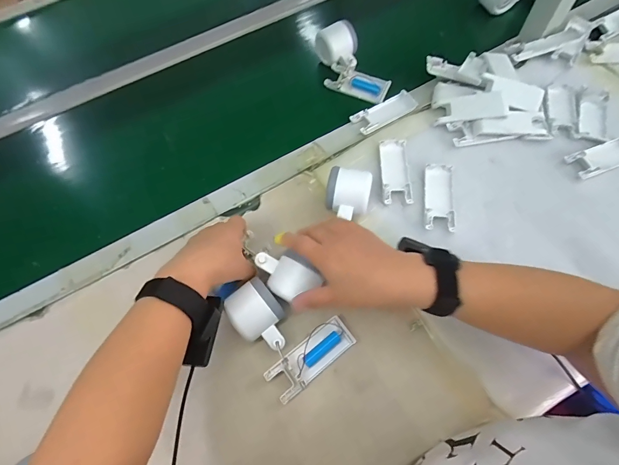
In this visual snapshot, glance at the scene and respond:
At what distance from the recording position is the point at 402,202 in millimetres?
471

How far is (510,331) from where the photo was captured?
32.9 cm

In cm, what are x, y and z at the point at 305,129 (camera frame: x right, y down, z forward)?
(-1.1, -26.6, 88.1)

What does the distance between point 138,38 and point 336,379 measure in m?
1.60

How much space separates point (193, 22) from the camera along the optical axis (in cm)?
140.3

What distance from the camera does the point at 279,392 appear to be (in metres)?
0.39

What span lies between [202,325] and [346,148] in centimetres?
32.5

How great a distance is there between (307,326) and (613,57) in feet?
2.16

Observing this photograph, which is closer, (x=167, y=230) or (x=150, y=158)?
(x=167, y=230)

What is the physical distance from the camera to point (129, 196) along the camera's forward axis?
2.880 feet

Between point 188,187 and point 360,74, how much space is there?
1.927ft

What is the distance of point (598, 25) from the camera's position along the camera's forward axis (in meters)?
0.54

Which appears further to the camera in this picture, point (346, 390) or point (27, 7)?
point (27, 7)

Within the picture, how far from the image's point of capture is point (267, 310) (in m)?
0.38

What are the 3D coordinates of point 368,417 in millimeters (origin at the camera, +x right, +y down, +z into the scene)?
(65, 204, 377)

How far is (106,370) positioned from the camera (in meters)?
0.26

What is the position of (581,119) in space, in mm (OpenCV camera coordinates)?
(394, -164, 494)

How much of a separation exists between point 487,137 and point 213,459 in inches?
21.25

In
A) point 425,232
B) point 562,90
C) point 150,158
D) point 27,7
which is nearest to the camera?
point 425,232

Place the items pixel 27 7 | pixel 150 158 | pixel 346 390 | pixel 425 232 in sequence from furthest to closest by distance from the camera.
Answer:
pixel 150 158, pixel 27 7, pixel 425 232, pixel 346 390

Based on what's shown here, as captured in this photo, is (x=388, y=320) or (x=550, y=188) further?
(x=550, y=188)

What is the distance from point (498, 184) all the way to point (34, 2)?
3.052ft

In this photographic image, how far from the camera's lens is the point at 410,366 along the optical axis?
0.40 m
